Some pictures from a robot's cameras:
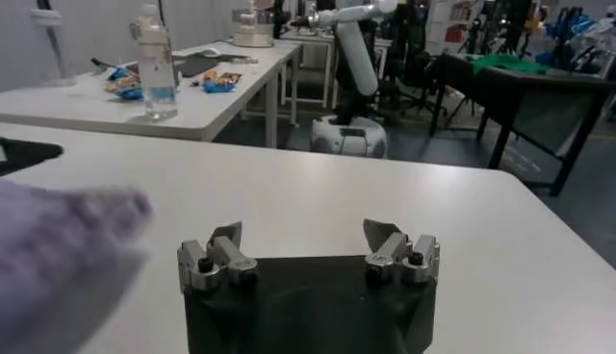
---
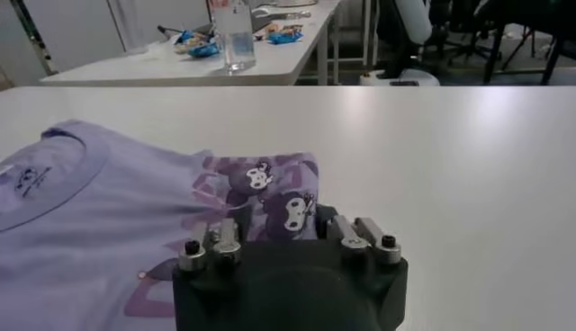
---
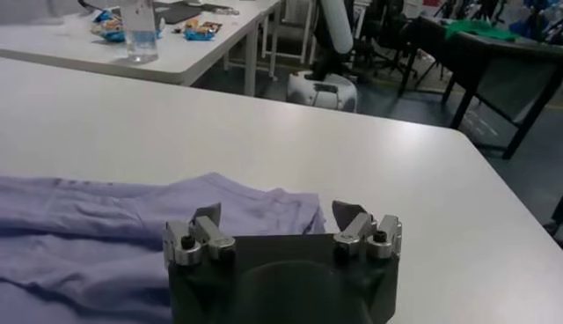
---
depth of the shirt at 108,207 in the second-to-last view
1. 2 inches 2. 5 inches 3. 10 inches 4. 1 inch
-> 3.
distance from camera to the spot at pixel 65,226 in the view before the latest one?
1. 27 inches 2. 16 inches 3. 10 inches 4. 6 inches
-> 3.
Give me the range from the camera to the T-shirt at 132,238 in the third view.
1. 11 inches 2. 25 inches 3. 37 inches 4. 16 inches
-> 1.
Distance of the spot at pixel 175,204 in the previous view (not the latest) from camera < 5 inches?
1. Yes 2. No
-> 2.
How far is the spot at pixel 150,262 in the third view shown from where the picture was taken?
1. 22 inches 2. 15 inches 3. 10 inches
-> 3.
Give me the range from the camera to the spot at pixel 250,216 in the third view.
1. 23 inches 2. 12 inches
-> 2.
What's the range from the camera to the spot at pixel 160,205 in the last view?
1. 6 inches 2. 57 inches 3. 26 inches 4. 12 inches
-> 4.
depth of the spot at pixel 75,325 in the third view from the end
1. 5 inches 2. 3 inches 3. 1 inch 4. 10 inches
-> 4.
